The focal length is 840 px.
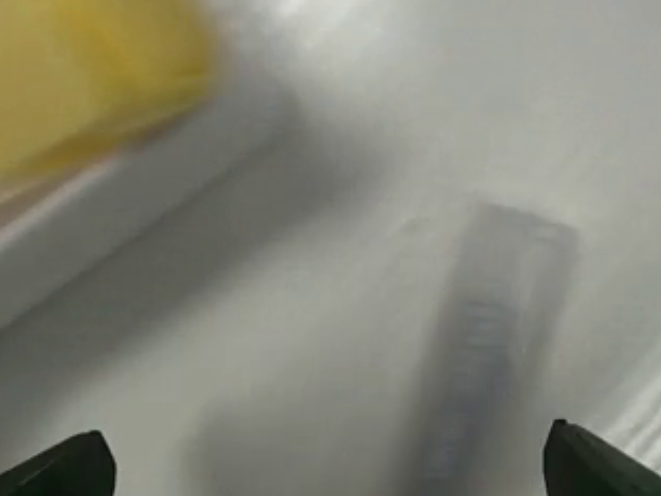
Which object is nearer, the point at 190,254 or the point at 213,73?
the point at 213,73

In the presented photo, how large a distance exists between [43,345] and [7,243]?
82mm

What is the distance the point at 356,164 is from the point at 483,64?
3.3 centimetres

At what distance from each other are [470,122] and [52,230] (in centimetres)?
9.2

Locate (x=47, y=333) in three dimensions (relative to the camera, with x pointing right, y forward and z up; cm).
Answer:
(-6.3, 18.8, -1.9)

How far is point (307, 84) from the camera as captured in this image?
0.179 metres

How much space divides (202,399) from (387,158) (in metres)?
0.066

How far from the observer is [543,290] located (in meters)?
0.178

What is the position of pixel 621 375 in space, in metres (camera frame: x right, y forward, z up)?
(0.063, 0.178, -0.028)

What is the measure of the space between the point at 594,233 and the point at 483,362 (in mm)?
36

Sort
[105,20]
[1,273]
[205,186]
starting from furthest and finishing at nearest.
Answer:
1. [205,186]
2. [1,273]
3. [105,20]

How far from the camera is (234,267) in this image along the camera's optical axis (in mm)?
183

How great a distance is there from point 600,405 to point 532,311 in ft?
0.084

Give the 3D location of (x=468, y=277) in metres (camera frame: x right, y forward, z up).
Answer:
(0.029, 0.179, -0.007)

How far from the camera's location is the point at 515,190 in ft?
0.581

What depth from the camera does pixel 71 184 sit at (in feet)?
0.372

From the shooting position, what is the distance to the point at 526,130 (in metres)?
0.176

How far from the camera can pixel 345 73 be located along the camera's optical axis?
179 mm

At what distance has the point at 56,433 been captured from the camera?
7.44 inches

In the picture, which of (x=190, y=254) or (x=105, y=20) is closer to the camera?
(x=105, y=20)

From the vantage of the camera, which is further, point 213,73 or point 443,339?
point 443,339

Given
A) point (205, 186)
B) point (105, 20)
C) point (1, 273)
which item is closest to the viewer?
point (105, 20)

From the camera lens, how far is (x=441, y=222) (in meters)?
0.179
